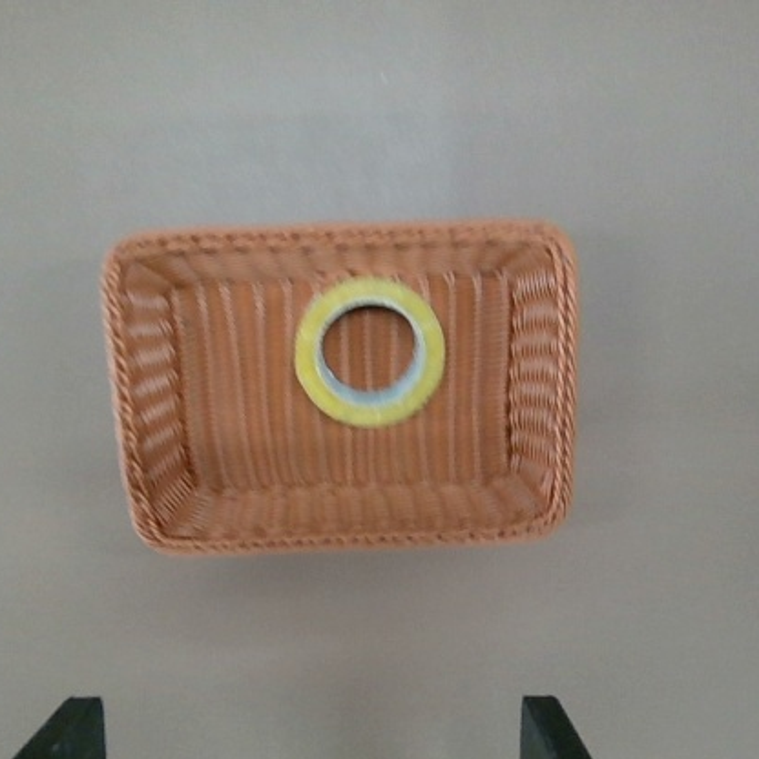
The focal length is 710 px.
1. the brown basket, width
0.238 meters
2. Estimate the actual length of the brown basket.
0.340 meters
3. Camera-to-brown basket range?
0.596 meters
